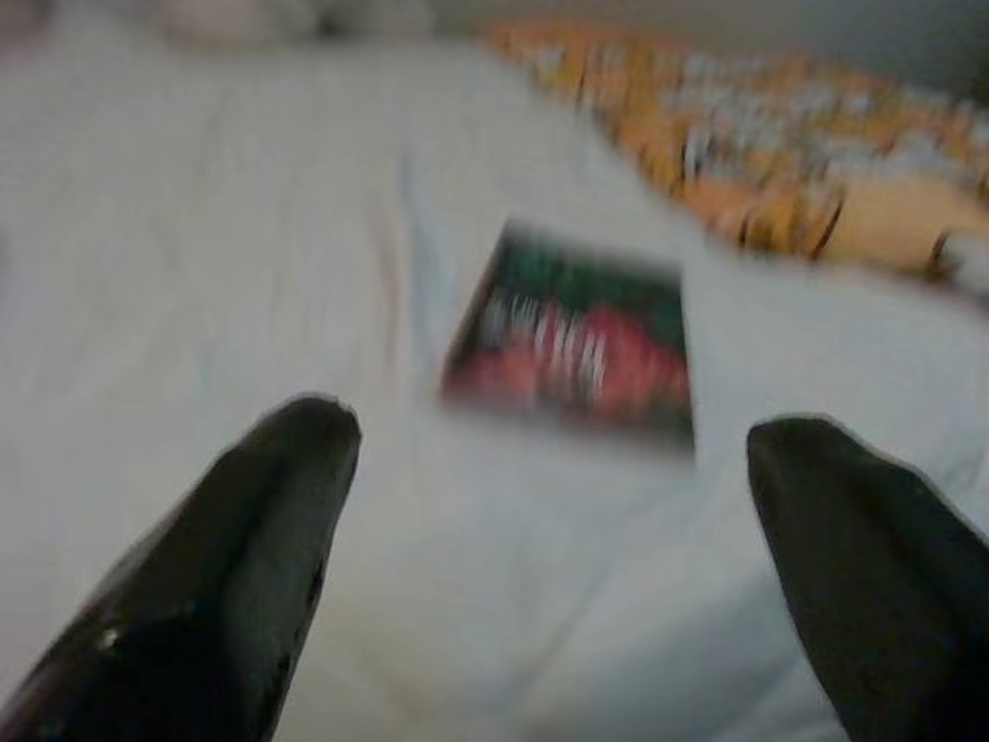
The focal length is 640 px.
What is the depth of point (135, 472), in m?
0.277
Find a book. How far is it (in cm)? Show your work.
Position in the image: (574, 336)
Edges: (468, 310), (687, 355)
Apparent size = sqrt((687 - 468)^2 + (355 - 310)^2) = 224 px
Real size: about 13.9 cm
Depth = focal length * real size / apparent size = 640 * 13.9 / 224 = 39.7 cm
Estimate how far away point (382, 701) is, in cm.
24.3
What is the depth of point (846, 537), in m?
0.074
